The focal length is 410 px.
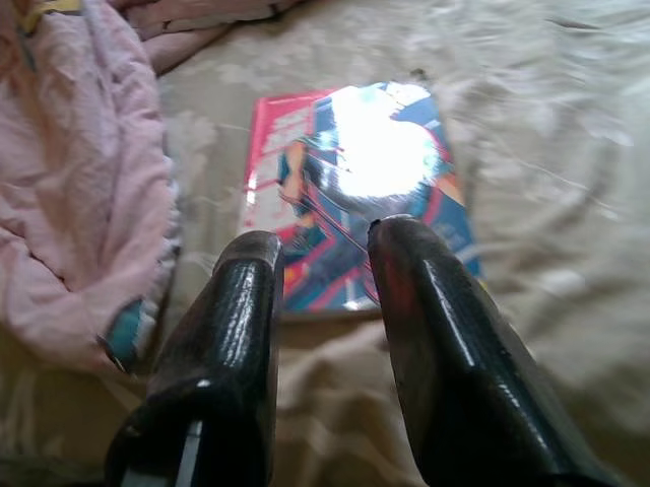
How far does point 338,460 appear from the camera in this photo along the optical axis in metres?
0.200

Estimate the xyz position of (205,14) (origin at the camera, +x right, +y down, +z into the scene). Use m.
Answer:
(-0.118, -0.225, 0.401)

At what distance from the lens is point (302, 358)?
210 mm

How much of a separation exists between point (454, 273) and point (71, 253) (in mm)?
255

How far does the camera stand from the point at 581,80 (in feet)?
1.004

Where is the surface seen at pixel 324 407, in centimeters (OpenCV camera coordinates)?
(0.0, 8.4, 20.0)

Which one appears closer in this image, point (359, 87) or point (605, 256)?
point (605, 256)

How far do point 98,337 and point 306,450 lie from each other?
0.394ft

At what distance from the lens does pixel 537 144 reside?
27.5cm

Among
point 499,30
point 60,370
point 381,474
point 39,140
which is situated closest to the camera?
point 381,474

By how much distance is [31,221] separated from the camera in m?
0.271

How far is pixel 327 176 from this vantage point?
0.272 meters

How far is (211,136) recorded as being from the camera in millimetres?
321

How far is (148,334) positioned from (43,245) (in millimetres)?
107

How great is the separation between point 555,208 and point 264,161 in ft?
0.638

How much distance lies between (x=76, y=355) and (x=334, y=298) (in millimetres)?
136

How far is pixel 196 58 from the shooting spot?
39.4 centimetres

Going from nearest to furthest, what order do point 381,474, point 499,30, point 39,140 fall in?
point 381,474 → point 39,140 → point 499,30

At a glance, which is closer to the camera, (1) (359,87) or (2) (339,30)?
(1) (359,87)

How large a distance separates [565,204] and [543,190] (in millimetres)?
15

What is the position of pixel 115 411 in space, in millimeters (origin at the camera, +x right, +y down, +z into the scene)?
(-119, 98, 228)

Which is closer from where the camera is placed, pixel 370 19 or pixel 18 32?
pixel 18 32

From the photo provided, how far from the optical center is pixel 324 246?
239mm
